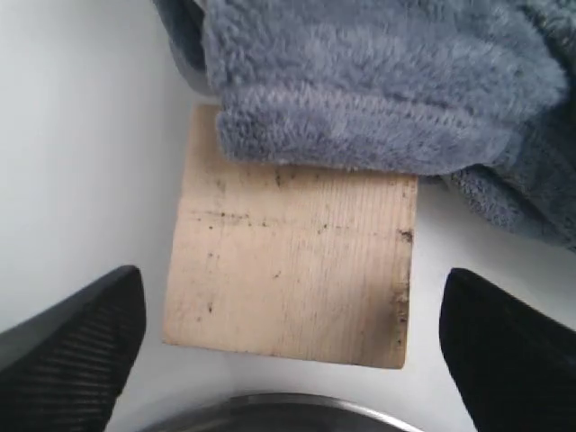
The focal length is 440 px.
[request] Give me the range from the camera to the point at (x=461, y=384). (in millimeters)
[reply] Estimated at 94 mm.
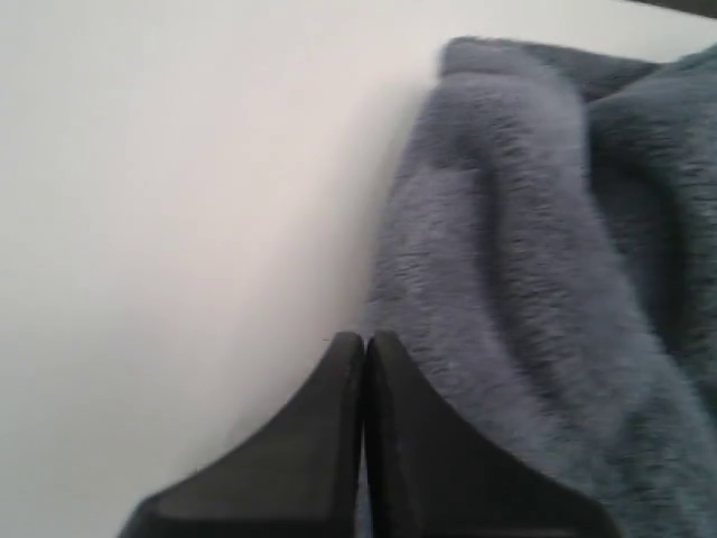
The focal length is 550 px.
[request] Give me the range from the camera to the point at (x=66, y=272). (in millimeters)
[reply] Estimated at 283 mm.
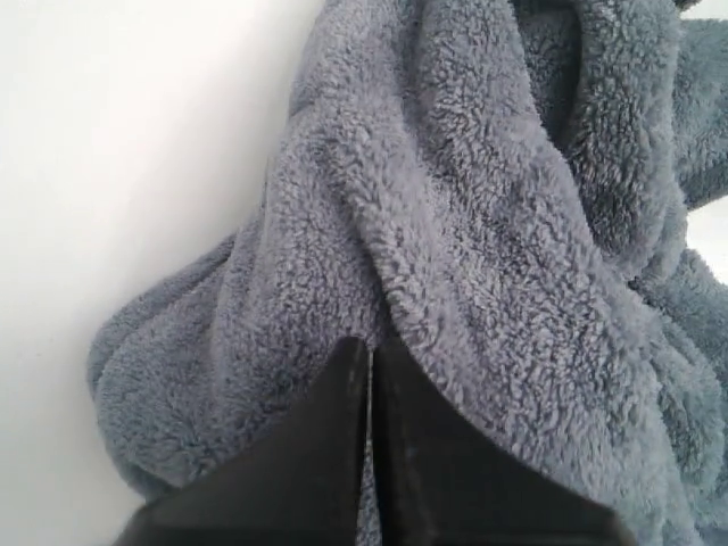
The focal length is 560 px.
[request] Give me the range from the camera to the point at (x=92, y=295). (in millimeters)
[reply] Estimated at 245 mm.
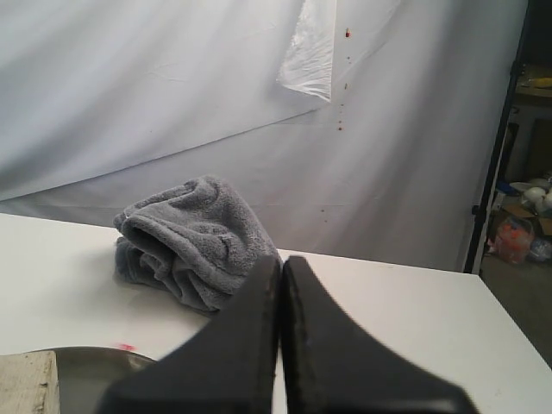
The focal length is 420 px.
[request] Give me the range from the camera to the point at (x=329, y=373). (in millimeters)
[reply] Estimated at 61 mm.
